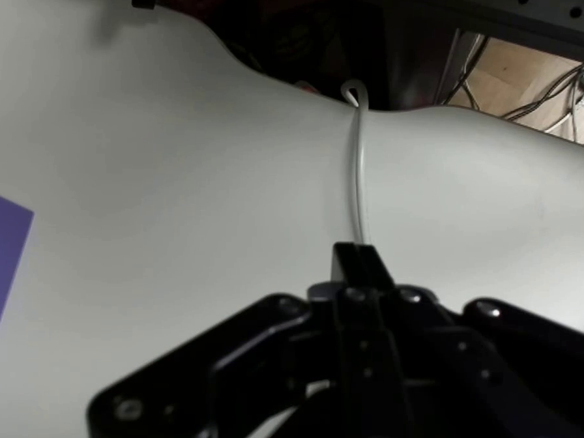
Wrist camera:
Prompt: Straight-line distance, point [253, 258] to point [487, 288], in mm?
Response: Roughly 206 millimetres in a straight line.

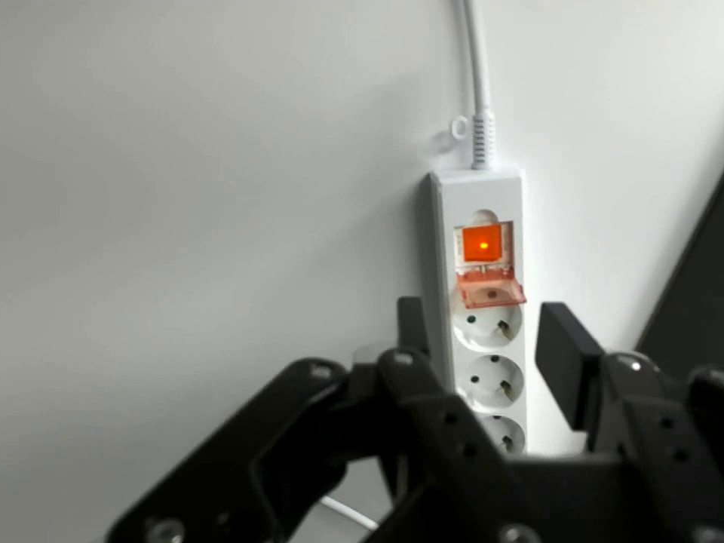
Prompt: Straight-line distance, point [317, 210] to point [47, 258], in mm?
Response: Roughly 173 millimetres in a straight line.

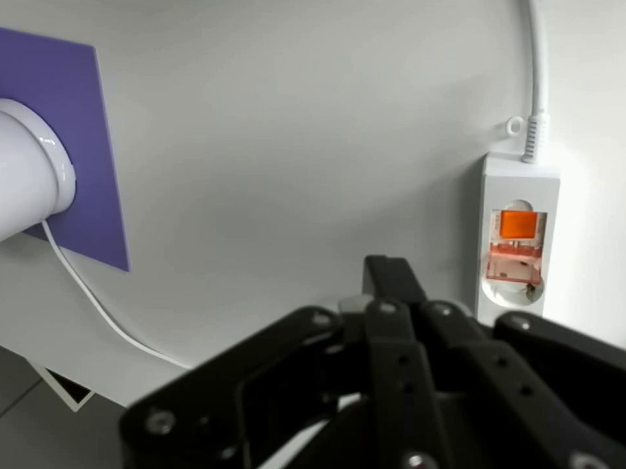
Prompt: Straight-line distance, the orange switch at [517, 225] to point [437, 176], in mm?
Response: Roughly 71 millimetres in a straight line.

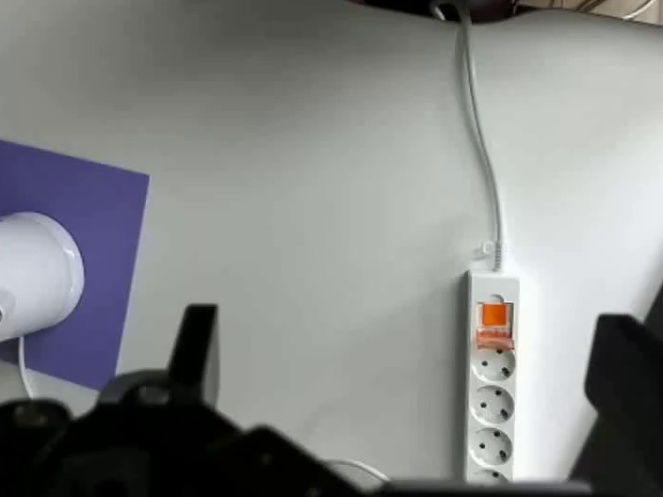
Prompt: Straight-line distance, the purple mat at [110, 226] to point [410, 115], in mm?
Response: Roughly 348 millimetres in a straight line.

